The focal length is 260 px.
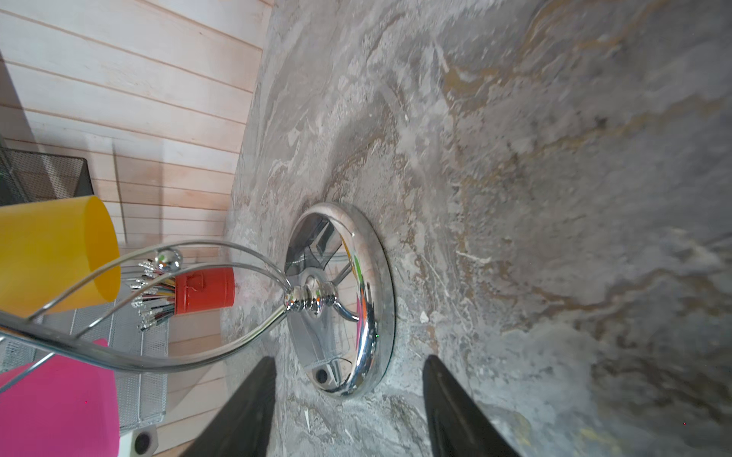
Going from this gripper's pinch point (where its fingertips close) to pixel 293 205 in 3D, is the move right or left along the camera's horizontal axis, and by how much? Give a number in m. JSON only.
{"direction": "left", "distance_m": 0.064}

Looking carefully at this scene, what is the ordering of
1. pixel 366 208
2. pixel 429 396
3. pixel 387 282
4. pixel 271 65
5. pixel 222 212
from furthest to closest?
pixel 222 212 > pixel 271 65 > pixel 366 208 > pixel 387 282 > pixel 429 396

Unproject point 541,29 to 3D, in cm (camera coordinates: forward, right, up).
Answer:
(10.0, 7.6, 7.1)

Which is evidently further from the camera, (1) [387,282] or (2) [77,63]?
(2) [77,63]

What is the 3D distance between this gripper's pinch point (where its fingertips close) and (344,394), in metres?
0.111

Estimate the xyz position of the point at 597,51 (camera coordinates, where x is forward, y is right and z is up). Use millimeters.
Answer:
(86, 84, 55)

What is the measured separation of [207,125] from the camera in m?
0.527

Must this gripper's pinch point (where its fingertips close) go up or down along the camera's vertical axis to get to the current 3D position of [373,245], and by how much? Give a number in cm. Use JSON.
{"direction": "up", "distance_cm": 3.7}

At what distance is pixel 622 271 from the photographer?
81 mm

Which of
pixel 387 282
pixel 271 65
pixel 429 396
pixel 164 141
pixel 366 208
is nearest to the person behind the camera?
pixel 429 396

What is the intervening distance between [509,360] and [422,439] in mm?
76

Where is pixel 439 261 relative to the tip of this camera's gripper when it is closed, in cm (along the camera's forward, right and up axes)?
(4.3, 5.0, 3.2)

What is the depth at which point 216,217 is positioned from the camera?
0.737 metres

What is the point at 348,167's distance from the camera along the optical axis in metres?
0.209

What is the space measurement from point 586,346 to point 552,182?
0.055 metres

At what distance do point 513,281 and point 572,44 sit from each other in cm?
8.5

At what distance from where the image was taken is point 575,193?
0.298ft

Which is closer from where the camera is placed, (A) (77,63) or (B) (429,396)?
(B) (429,396)

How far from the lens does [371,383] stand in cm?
17.4

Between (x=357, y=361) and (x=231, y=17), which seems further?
(x=231, y=17)

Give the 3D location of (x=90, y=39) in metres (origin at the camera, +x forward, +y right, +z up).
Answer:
(0.376, -0.379, 0.257)

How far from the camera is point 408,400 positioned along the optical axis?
6.07 inches

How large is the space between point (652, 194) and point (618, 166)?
0.011 m

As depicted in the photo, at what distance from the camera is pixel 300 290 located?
0.654ft

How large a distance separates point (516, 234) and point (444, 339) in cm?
6.3

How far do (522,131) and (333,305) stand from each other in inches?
7.05

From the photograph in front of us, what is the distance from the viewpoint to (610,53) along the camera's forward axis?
0.275 feet
